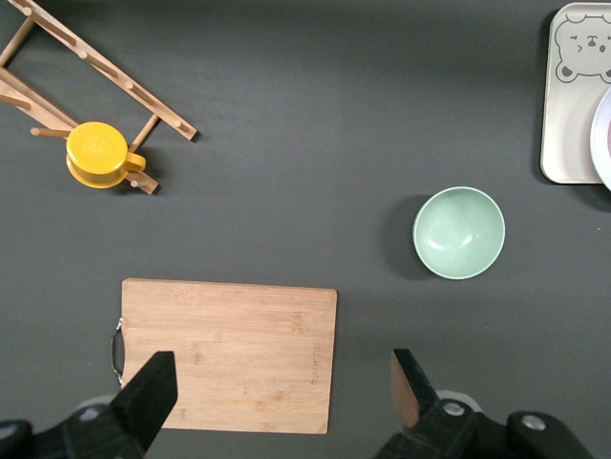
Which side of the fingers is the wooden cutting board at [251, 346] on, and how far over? 3.2 inches to the left.
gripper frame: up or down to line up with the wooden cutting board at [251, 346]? Down.
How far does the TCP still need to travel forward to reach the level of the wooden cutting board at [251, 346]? About 16.0 inches.
